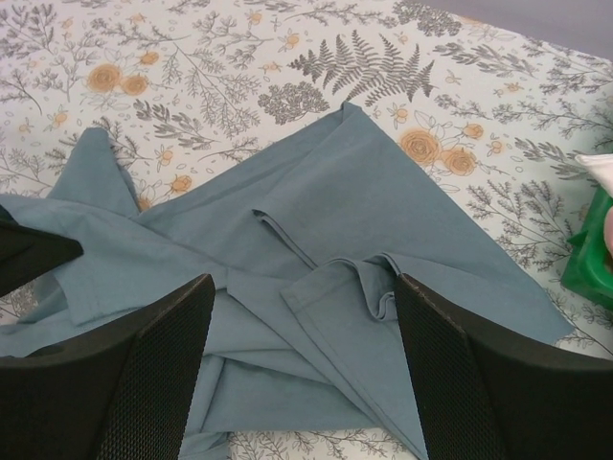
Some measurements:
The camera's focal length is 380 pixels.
<question>Along the approach direction, how far must the gripper still advance to reach the cloth at pixel (305, 232) (cm)?</question>
<answer>14.2</answer>
